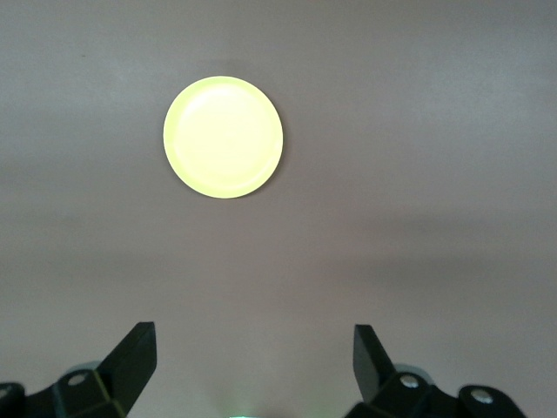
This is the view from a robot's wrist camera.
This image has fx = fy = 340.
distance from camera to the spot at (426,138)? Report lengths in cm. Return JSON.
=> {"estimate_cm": 53}
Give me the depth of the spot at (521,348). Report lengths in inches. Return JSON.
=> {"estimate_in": 24}
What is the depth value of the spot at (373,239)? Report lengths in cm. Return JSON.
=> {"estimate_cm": 57}
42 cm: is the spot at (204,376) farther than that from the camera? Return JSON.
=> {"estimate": true}
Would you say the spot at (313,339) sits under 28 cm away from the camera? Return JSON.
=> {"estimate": false}
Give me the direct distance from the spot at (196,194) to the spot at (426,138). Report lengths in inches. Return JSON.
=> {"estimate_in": 15}
